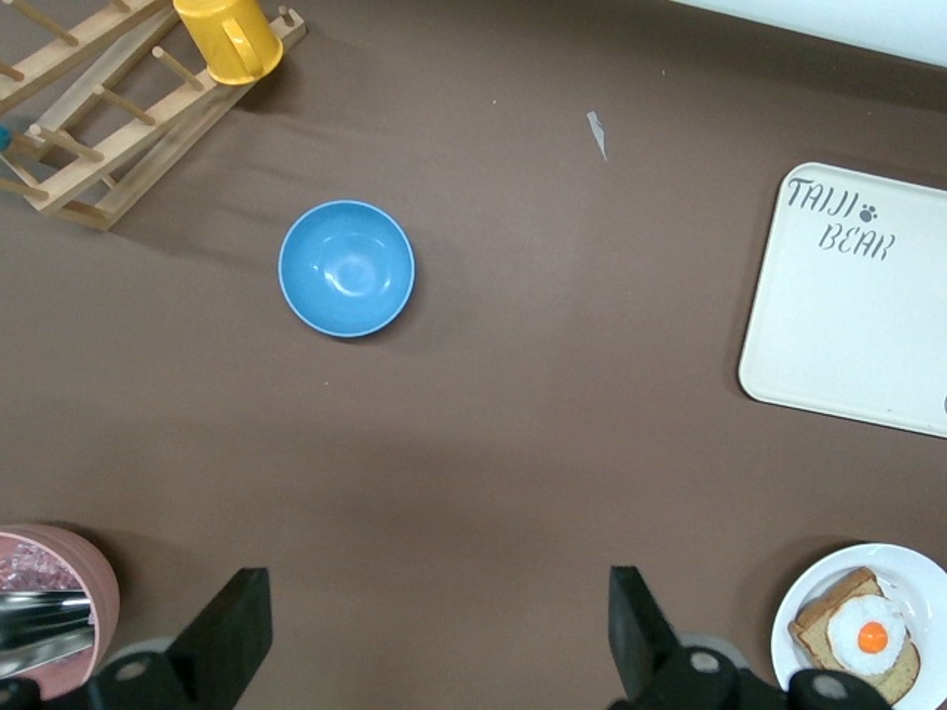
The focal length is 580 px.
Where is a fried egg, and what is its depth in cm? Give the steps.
Position in the image: (866, 627)
Edges: (857, 596), (877, 673)
Size in pixels = √((877 - 857)² + (673 - 596)²) = 80 px
Real size ≈ 9.1 cm
Distance = focal length × real size / size in pixels = 580 × 9.1 / 80 = 66.0 cm
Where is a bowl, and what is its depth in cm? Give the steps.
Position in the image: (346, 259)
Edges: (346, 200), (346, 336)
Size in pixels = 336 - 200 = 136 px
Real size ≈ 13.6 cm
Distance = focal length × real size / size in pixels = 580 × 13.6 / 136 = 58.0 cm
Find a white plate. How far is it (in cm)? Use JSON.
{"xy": [912, 580], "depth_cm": 63.6}
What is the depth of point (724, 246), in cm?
62.1
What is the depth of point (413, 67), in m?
0.599
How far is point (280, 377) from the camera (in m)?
0.621
